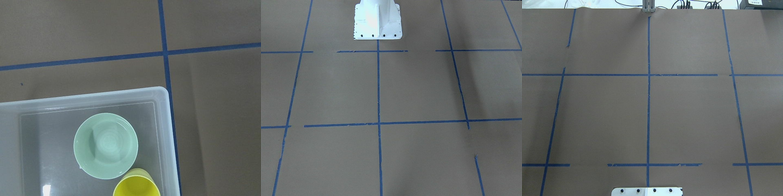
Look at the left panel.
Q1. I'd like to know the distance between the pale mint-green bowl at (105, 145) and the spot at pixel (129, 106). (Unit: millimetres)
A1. 93mm

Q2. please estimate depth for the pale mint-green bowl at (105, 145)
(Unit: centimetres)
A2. 38.6cm

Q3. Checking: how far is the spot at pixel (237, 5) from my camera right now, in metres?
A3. 0.404m

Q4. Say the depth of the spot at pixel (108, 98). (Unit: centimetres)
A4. 33.4cm

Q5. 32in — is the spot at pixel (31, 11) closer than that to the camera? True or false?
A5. true

